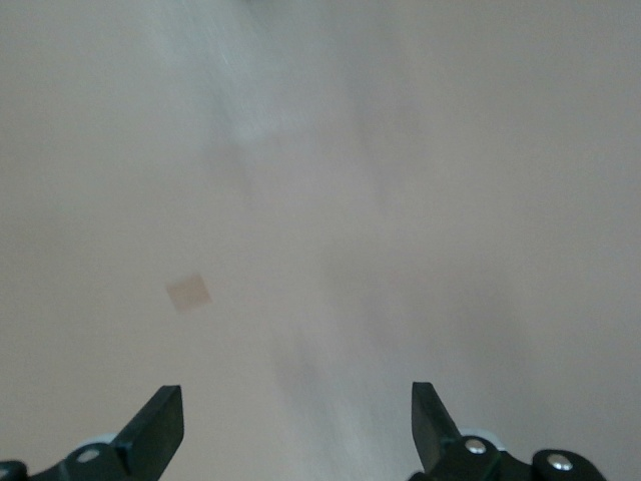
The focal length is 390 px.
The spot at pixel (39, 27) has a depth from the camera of 28 cm.
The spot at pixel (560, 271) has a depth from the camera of 29 cm.
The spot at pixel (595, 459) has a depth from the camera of 30 cm.
